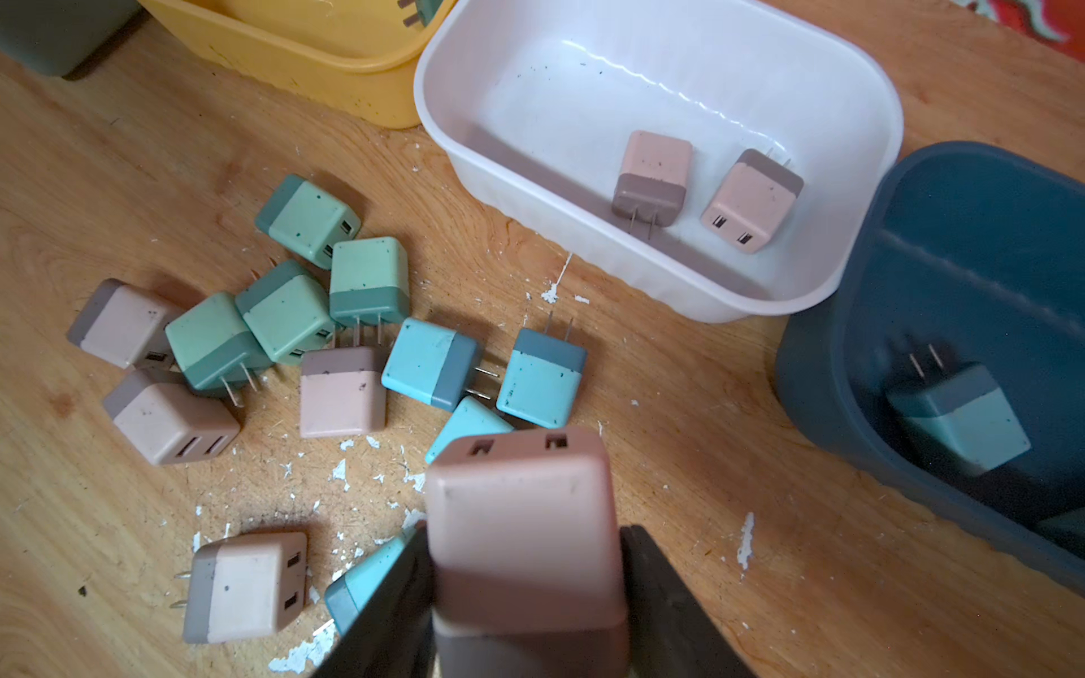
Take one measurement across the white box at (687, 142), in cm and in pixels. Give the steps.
Physical size ≈ 24.5 cm
Opposite edges: (440, 30), (862, 222)
Size in the image = √((862 - 440)² + (222 - 30)²) = 464 px
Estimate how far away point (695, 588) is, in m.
0.208
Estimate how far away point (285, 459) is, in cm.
22.8
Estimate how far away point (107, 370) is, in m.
0.242
